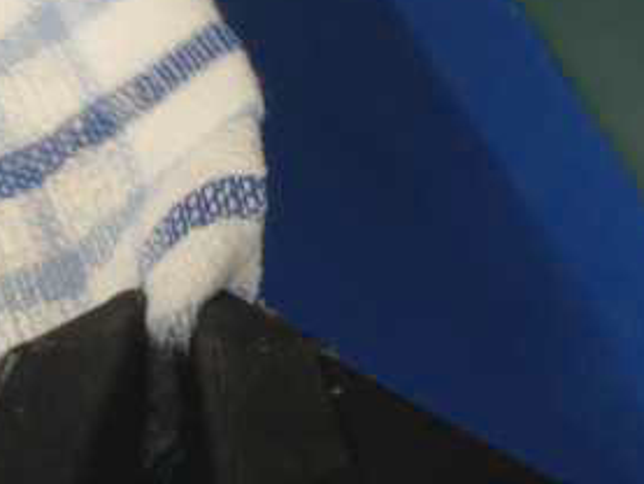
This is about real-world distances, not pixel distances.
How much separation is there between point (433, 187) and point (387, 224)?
0.51 inches

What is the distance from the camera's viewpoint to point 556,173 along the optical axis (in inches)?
11.68

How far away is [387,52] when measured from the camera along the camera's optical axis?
0.300 m

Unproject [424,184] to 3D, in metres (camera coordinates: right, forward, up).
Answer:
(0.019, 0.288, 0.011)

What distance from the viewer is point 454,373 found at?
0.271 meters

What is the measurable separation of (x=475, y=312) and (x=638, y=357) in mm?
31

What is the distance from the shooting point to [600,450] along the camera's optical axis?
0.889 ft

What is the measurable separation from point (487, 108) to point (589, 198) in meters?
0.026

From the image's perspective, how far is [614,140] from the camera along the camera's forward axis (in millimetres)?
303

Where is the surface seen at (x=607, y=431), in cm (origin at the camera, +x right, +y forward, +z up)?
(5.1, 27.3, -3.4)

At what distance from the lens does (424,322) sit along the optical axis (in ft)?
0.899

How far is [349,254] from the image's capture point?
27.7 cm

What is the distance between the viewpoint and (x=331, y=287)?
0.273 meters

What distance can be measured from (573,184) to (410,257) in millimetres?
38

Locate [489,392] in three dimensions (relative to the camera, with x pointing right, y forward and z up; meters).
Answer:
(0.029, 0.271, -0.027)

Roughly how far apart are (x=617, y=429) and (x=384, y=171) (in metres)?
0.063

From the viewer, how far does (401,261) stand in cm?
27.9

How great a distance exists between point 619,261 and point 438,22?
6.0 cm
